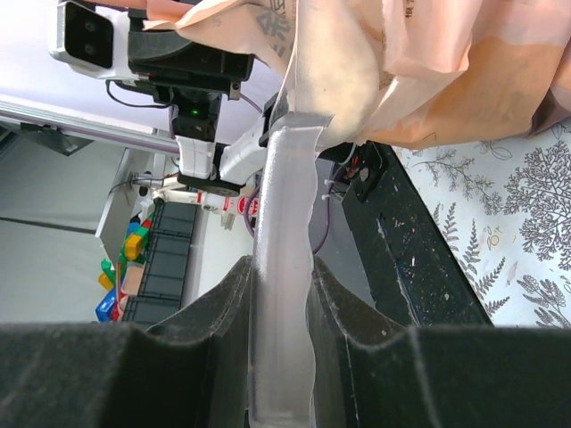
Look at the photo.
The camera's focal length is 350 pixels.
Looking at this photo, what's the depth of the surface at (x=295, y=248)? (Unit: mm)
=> 129 millimeters
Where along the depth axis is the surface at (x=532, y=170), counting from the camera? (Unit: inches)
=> 9.5 inches
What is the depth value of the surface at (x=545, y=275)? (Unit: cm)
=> 22.0 centimeters
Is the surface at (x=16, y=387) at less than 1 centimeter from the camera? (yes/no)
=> no
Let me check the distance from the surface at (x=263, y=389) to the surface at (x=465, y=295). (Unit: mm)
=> 228 millimeters
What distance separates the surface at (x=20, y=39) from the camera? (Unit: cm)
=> 66.9 centimeters
